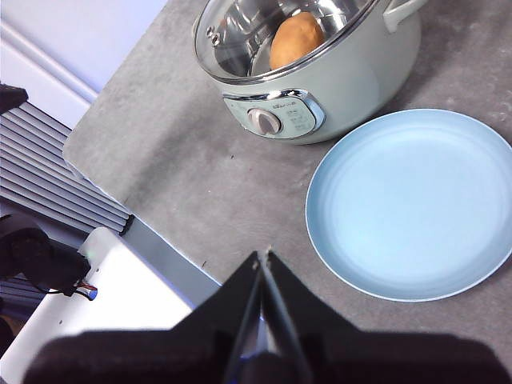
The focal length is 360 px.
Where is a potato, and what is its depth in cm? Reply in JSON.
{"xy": [299, 35], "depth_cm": 40.5}
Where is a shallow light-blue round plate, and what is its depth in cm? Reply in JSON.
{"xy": [410, 199], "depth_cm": 36.7}
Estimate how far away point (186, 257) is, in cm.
48.4
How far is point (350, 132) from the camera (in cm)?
42.9
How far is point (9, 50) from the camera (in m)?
1.200
